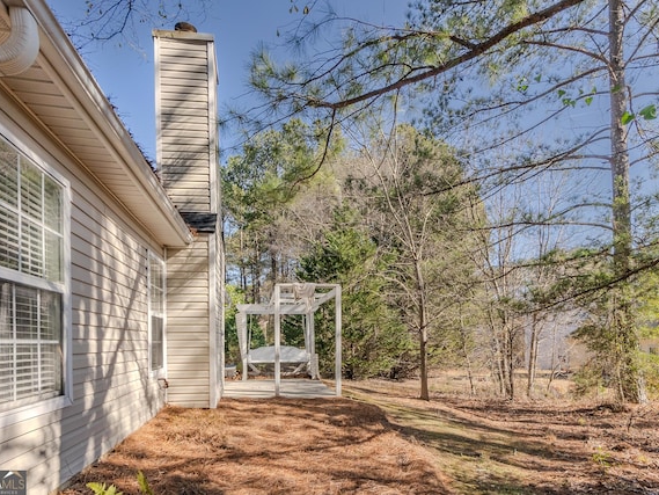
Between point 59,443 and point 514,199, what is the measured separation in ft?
32.3

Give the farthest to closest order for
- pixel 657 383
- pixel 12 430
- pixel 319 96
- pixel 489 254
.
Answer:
pixel 489 254 > pixel 657 383 > pixel 319 96 > pixel 12 430

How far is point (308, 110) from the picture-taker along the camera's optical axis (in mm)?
4173

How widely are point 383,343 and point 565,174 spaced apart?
6.25 metres

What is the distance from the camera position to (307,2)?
349 cm

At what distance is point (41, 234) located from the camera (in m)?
2.55

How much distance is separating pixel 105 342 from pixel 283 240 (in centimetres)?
1249

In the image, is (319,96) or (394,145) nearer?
(319,96)

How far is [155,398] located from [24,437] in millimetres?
2925

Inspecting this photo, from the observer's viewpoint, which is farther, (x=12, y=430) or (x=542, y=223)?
(x=542, y=223)

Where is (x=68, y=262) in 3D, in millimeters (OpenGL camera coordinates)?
(-1857, -107, -2865)

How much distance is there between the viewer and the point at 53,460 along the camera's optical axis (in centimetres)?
253

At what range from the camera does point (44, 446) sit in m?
2.44

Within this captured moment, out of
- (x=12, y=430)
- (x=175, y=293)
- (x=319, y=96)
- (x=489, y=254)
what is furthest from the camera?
(x=489, y=254)

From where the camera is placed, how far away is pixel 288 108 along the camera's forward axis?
4.11 meters

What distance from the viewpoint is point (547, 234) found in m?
9.50

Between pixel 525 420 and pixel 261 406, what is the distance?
479cm

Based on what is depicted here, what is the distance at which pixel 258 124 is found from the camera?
13.8ft

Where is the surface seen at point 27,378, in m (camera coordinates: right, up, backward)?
(-1.74, -0.75, -2.31)

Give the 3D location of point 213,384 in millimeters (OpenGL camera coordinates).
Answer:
(-1586, -1867, -5530)

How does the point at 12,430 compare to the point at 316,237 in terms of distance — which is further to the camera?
the point at 316,237

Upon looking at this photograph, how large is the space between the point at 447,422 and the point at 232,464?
4.14m

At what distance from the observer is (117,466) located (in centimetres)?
317
